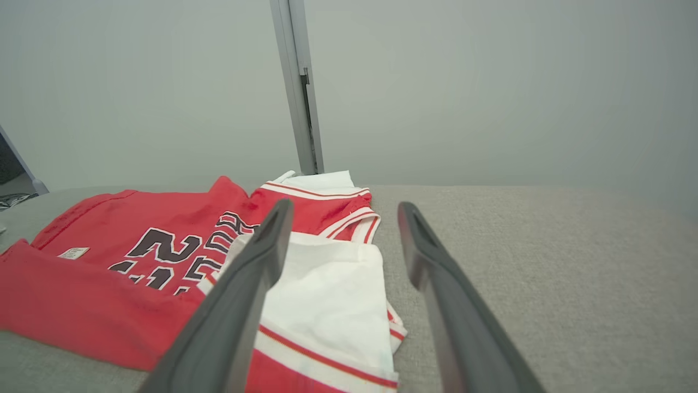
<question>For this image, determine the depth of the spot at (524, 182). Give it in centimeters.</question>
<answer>62.0 centimeters</answer>
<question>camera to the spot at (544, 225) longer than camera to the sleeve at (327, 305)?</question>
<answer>yes</answer>
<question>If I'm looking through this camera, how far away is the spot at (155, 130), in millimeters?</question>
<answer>703 millimeters</answer>
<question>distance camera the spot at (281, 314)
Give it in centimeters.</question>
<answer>18.6 centimeters</answer>
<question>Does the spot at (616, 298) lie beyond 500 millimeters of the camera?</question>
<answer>no</answer>
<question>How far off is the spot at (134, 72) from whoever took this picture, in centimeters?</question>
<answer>62.9 centimeters</answer>
